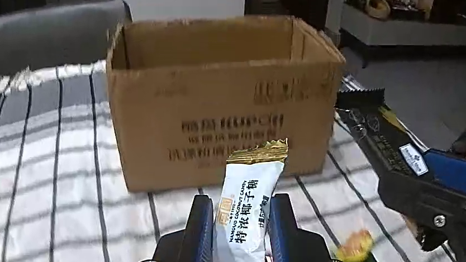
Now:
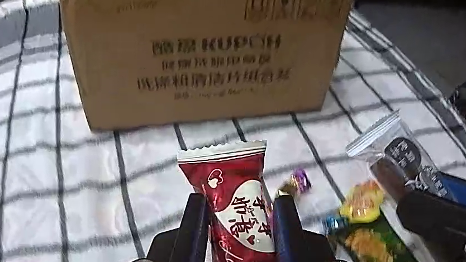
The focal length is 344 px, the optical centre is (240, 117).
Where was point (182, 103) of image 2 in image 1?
[205, 170]
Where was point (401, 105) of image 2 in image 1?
hidden
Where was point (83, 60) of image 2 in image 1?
[124, 135]
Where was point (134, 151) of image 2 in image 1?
[165, 209]
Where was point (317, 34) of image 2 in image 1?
[312, 112]
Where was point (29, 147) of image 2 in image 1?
[74, 203]
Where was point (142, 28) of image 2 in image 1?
[174, 111]
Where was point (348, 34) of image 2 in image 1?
hidden
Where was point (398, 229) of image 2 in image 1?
out of view
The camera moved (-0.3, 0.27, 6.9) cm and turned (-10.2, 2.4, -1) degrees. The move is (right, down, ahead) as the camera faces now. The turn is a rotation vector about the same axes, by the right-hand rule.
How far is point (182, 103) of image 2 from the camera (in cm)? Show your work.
In image 1: (205, 170)
Lens distortion: small
Corrected for the turn = (205, 170) rotated by (10.2, -2.4, 1) degrees = (190, 108)
Disparity in x = 190 − 182 = 8 px, too small to triangulate
Depth ≈ 30.2 cm
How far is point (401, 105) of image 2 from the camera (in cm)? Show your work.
In image 1: hidden, so can't triangulate
Depth ≈ 37.5 cm
